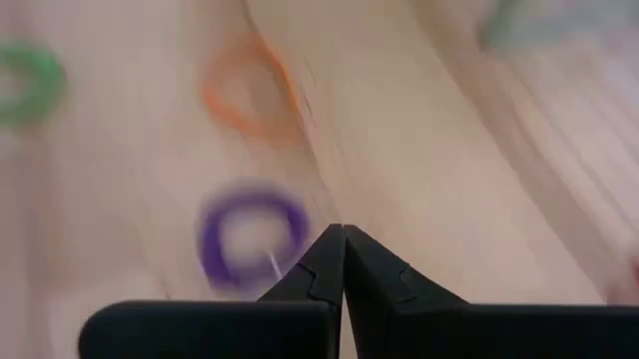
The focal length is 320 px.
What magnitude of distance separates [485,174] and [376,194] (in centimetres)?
6.8

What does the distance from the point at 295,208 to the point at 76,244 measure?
0.330ft

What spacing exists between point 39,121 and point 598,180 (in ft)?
1.042

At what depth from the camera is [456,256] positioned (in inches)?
6.50

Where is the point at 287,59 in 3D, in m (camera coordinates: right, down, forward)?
(-0.019, -0.076, 0.200)

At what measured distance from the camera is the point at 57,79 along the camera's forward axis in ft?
0.566

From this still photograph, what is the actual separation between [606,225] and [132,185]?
25.9 centimetres

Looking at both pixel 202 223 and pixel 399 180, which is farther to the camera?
pixel 399 180

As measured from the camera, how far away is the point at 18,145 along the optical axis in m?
0.159

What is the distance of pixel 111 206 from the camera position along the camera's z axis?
0.502ft

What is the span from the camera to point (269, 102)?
18.7 cm

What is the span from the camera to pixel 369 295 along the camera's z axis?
0.070 metres

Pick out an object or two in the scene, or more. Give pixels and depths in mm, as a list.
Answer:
- purple coil [250,239]: 155 mm

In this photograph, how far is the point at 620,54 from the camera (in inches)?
9.57

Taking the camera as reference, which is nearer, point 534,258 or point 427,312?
point 427,312

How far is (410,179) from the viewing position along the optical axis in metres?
0.179

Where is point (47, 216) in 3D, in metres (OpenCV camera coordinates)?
(-0.124, 0.016, 0.148)

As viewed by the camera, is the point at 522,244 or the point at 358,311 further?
the point at 522,244
